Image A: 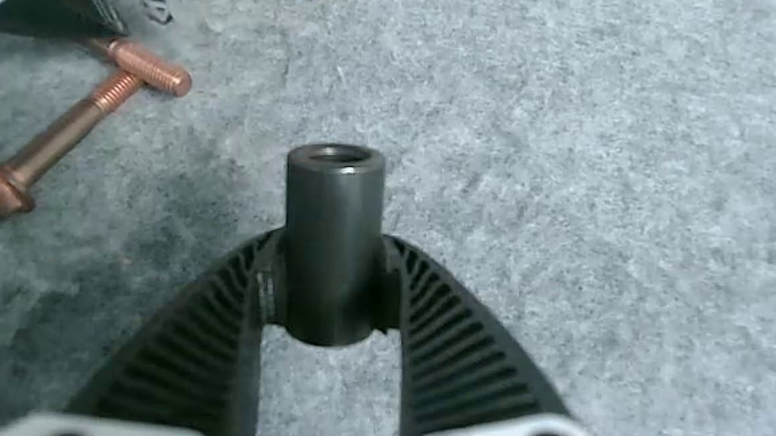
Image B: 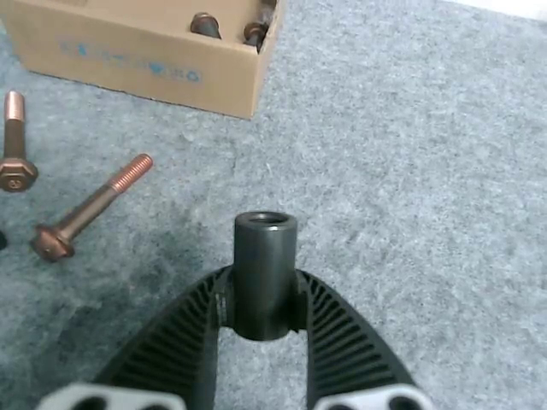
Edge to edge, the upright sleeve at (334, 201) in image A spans 2 cm.
